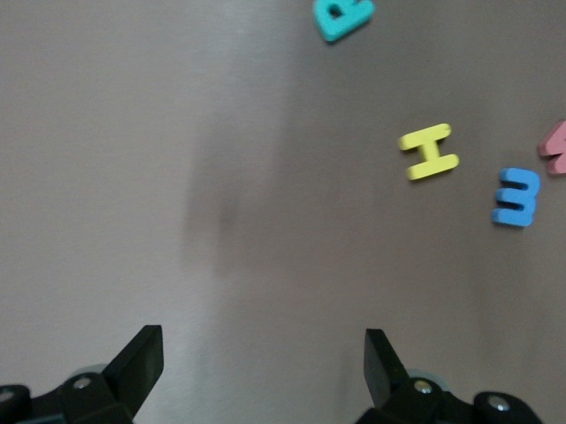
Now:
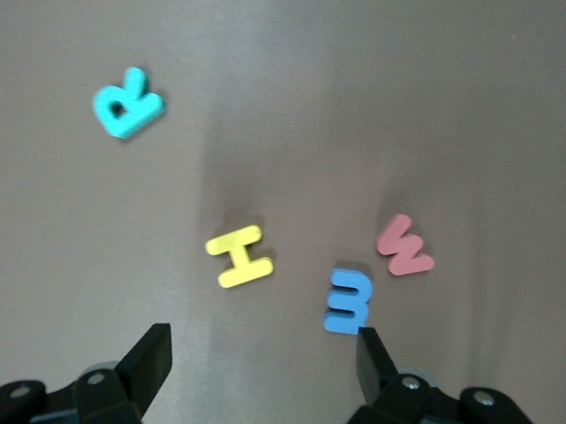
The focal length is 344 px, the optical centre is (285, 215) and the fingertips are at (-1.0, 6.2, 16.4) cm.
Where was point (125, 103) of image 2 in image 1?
[342, 6]
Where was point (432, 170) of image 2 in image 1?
out of view
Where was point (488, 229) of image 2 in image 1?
out of view
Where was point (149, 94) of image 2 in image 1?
[363, 1]
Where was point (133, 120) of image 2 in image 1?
[349, 21]
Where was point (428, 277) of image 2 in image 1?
out of view
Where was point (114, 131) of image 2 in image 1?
[330, 31]
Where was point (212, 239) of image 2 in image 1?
[409, 133]
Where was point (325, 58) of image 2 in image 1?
out of view
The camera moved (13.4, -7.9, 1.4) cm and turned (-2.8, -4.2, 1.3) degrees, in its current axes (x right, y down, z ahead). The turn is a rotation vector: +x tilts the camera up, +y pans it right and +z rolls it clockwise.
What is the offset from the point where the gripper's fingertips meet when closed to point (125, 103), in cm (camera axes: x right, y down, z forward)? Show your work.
In image 1: (342, 6)
Lens distortion: small
With the camera's turn undone = (342, 6) rotated by (2.8, 4.2, -1.3) degrees = (365, -23)
Shift in x = 365 - 125 = 240 px
Pixels from centre = 365 - 285 = 80 px
Depth = (focal length × move right - pixels from centre × move ahead) / shift = (344 × 13.4 - 80 × 1.4) / 240 = (4609.6 - 112) / 240 = 4497.6 / 240 = 18.7 cm
Right of the camera ≈ -8.9 cm
Down from the camera ≈ -6.2 cm
From the fingertips = (right, down, depth) - fingertips = (-8.9, -6.2, 18.7) - (-1.0, 6.2, 16.4) = (-7.9, -12.4, 2.3) cm
Between the fingers? no
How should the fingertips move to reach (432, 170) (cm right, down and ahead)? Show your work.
In image 1: out of view, so can't triangulate
Estimated depth ≈ 19.6 cm
Right of the camera = (x - centre x) × depth / focal length = (432 - 285) × 19.6 / 344 = 8.4 cm
Down from the camera = (y - centre y) × depth / focal length = (170 - 215) × 19.6 / 344 = -2.6 cm
From the fingertips = (right, down, depth) - fingertips = (8.4, -2.6, 19.6) - (-1.0, 6.2, 16.4) = (9.4, -8.8, 3.2) cm
Between the fingers? no
